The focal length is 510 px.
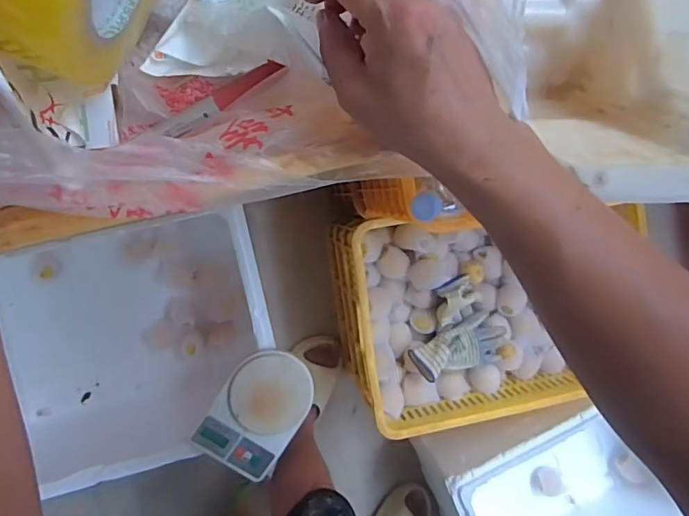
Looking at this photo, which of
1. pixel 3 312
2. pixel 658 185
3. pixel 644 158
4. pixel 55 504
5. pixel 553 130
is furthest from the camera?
pixel 55 504

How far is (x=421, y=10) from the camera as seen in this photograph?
8.93 inches

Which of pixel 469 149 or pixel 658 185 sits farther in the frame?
pixel 658 185

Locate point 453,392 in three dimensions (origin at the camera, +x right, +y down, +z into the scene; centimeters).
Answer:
(22.3, 27.5, 110.5)

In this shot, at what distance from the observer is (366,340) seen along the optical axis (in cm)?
97.5

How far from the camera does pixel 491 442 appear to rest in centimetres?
110.3

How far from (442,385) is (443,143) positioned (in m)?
0.920

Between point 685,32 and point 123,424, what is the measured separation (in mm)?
1270

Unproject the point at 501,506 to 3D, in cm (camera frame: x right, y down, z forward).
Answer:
(42.8, 67.9, 150.3)

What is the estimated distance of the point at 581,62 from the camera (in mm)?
724

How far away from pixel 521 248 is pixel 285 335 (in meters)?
1.081

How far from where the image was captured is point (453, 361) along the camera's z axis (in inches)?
41.73

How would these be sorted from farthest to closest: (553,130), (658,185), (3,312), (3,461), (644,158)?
(3,312) → (553,130) → (644,158) → (658,185) → (3,461)

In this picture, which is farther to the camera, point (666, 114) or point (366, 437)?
point (366, 437)

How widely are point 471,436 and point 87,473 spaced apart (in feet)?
2.452

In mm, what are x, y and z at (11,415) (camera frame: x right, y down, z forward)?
(-160, 75, 242)

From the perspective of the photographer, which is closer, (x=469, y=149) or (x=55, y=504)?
(x=469, y=149)

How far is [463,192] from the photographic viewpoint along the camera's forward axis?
27.2 cm

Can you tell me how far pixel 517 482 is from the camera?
1517 millimetres

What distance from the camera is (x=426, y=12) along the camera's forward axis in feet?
0.747

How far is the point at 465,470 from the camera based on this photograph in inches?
43.50

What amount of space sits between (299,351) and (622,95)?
887 millimetres

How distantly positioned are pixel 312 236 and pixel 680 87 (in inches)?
32.70
